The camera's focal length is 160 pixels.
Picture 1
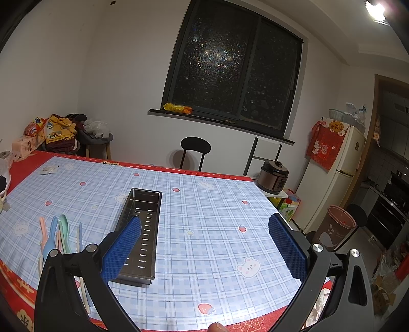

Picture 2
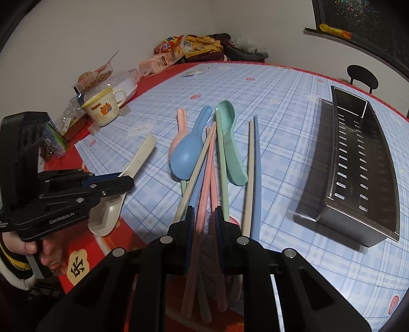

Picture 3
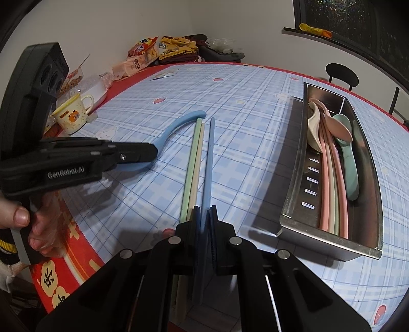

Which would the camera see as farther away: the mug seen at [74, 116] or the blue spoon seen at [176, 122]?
The mug.

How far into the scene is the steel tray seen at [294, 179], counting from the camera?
Around 96 mm.

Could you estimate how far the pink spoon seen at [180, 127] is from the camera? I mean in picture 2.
Around 242 mm.

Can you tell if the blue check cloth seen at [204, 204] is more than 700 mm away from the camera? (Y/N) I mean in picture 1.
N.

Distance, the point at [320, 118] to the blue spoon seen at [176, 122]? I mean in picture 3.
Around 223 mm.

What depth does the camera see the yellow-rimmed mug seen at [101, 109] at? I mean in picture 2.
Around 319 mm.

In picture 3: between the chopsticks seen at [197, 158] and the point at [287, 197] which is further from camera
The chopsticks seen at [197, 158].

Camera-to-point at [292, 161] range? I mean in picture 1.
Around 1730 mm.

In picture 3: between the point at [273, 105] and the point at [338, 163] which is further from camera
The point at [273, 105].

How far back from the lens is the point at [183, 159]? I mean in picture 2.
Around 170 mm.

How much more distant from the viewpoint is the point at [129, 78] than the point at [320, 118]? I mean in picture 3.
Around 384 mm.

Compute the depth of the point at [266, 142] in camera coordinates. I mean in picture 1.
Around 1565 mm.

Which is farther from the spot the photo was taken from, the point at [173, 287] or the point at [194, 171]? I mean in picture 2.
The point at [194, 171].

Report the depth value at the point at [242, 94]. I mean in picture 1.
Around 1432 mm.

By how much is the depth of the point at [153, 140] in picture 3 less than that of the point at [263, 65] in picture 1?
1100 mm.

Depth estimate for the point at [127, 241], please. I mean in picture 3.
Around 123 mm.

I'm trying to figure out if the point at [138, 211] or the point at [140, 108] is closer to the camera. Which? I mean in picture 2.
The point at [138, 211].

